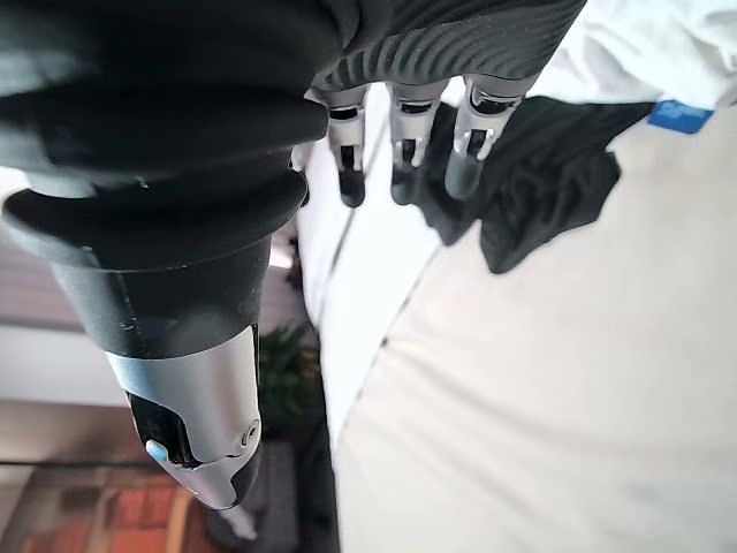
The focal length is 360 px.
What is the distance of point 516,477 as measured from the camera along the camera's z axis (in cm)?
36.8

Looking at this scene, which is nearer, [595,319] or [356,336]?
[595,319]

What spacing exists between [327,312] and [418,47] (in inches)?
31.42

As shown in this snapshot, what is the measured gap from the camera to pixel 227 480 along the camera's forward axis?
0.094 m

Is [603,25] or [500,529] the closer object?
[603,25]

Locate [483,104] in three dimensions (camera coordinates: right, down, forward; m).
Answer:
(0.043, -0.062, 0.123)

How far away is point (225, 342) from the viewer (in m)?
0.073

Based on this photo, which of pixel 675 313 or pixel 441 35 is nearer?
pixel 441 35

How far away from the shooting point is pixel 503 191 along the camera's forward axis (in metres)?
0.407

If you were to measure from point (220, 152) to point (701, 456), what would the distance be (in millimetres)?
356

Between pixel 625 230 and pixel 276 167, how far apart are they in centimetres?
34.0

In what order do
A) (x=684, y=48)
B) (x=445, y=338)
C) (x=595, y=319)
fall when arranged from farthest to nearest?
(x=445, y=338) > (x=595, y=319) > (x=684, y=48)

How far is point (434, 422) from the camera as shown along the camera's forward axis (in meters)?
0.469

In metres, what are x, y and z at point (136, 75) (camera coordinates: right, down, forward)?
(-0.025, -0.025, 0.043)

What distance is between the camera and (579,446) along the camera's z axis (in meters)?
0.319

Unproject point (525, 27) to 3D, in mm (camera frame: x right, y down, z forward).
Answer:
(36, -55, 77)

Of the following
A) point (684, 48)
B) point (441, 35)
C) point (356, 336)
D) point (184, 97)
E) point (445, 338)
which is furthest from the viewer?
point (356, 336)

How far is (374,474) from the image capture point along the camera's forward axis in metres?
0.594

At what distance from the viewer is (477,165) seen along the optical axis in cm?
16.2

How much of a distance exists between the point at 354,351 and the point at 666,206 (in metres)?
0.525

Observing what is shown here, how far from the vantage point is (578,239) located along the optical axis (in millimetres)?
341

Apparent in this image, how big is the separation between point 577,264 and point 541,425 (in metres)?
0.154

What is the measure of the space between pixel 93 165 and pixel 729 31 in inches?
14.06
